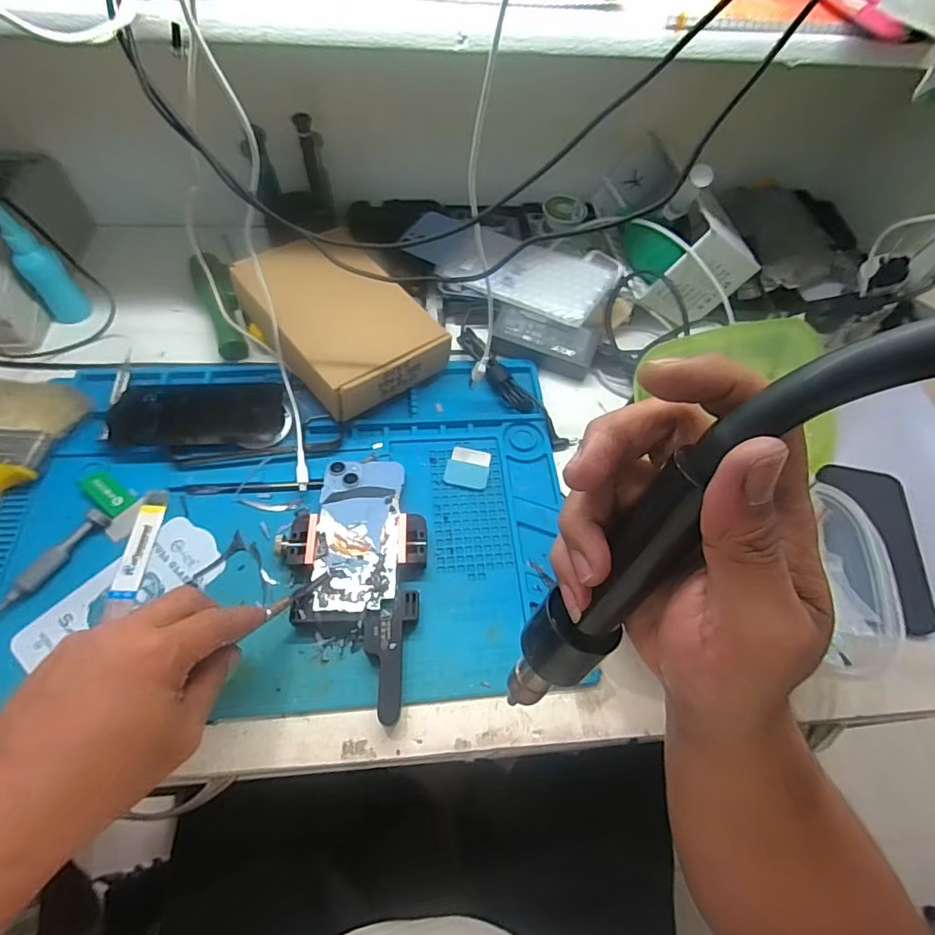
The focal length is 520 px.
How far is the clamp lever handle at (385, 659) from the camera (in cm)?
37.6
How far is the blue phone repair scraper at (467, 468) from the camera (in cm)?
48.1
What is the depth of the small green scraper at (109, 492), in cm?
44.0
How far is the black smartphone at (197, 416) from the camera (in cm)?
47.6
